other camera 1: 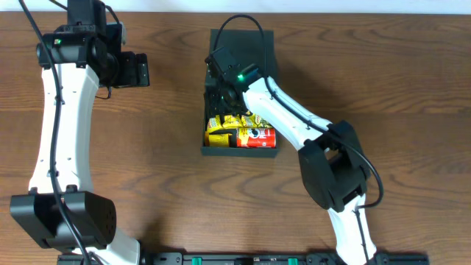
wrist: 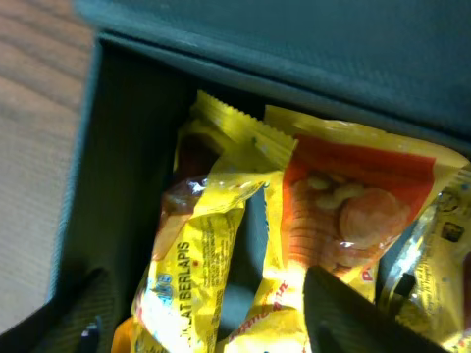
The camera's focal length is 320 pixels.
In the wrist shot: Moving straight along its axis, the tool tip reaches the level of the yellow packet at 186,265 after 0.7 inches.
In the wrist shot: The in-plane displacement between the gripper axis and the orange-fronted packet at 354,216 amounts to 1.9 inches to the right and 0.6 inches up.
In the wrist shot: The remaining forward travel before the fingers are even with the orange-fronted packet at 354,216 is 0.6 inches.
